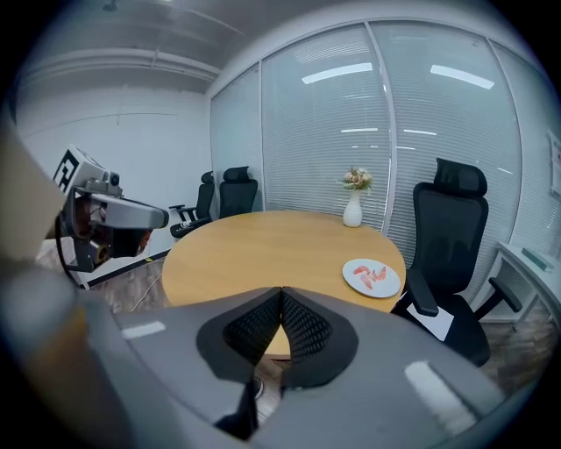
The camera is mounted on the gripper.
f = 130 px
From where the picture was taken, the spot at pixel 316,188 is about 38.8 inches away.
The spot at pixel 164,190 appears at a camera distance of 60.6 inches.
The camera is separated from the spot at pixel 340,242 by 19.9 inches.
The distance separating the spot at pixel 316,188 and the spot at pixel 350,143 is roughly 16.0 inches.
From the viewpoint of this photo, the spot at pixel 347,195 is 33.5 inches away.
Depth-wise, the spot at pixel 226,131 exceeds the spot at pixel 350,143 by 27.4 inches.
As the crow flies, the spot at pixel 340,242 to the spot at pixel 347,195 is 19.2 inches.
Relative to the camera, the spot at pixel 320,210 sits at a depth of 39.7 inches.
